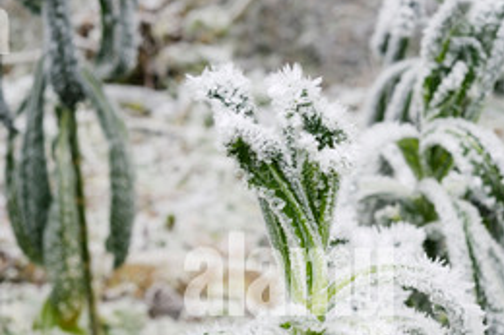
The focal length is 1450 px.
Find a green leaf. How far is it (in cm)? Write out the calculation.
Location: (64, 231)
Edge pixels: (63, 111), (66, 320)
Span in pixels = √((66 − 63)² + (320 − 111)²) = 209 px
Actual span ≈ 23.8 cm
Distance = focal length × actual span ÷ span in pixels = 1450 × 23.8 ÷ 209 = 165.1 cm
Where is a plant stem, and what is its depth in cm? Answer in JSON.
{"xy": [86, 252], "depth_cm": 165.4}
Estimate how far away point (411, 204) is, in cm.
141.9
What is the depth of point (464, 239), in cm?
132.6
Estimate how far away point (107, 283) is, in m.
2.14
